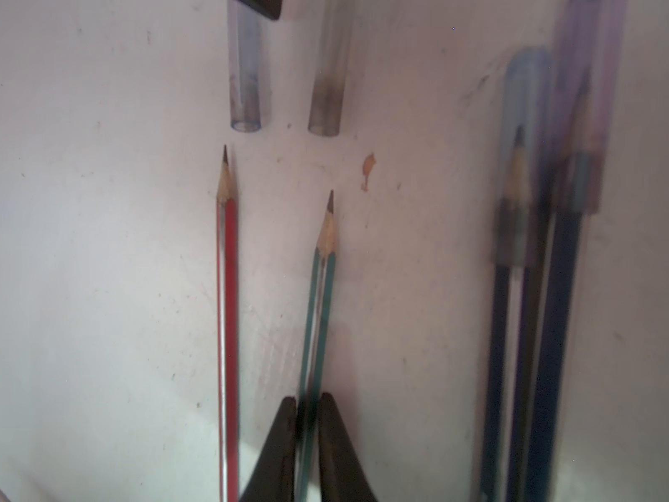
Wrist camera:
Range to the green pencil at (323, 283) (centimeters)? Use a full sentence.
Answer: The green pencil at (323, 283) sits 9.5 cm from the camera.
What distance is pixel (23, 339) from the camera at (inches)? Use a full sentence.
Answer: The estimated depth of pixel (23, 339) from the camera is 6.1 in.
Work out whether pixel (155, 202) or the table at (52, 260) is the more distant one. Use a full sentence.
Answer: Out of pixel (155, 202) and the table at (52, 260), the one further from the camera is the table at (52, 260).
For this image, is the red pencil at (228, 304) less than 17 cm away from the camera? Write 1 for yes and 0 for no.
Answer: 1
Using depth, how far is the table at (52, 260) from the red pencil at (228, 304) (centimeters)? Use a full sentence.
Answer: From the table at (52, 260) to the red pencil at (228, 304) it is 12.2 cm.
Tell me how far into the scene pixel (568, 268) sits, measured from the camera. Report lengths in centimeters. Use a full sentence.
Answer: From the viewpoint of this photo, pixel (568, 268) is 7.5 cm away.
